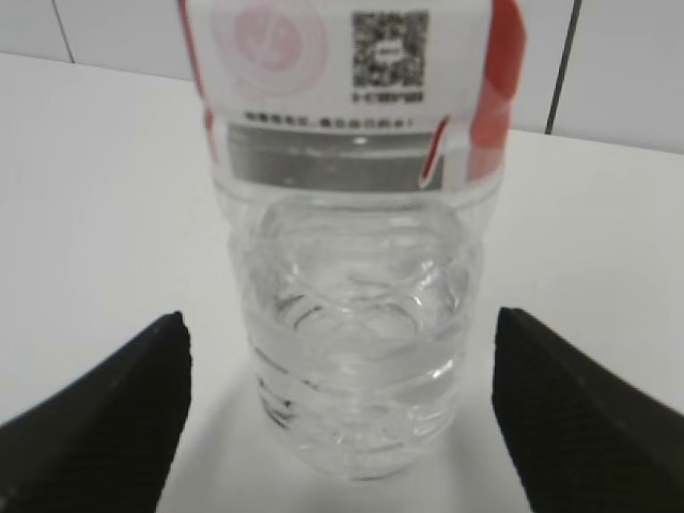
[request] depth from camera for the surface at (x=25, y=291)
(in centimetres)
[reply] It's roughly 21.2 centimeters from the lens.
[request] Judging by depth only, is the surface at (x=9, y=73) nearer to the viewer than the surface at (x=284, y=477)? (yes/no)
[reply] No
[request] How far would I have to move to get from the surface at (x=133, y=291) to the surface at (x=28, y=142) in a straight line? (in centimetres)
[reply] They're about 18.1 centimeters apart.
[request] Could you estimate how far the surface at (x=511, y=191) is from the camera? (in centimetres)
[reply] Depth: 26.5 centimeters.
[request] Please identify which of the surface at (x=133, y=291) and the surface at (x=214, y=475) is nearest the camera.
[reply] The surface at (x=214, y=475), I think.
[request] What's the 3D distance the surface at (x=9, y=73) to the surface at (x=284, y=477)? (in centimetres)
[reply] About 42.9 centimeters.
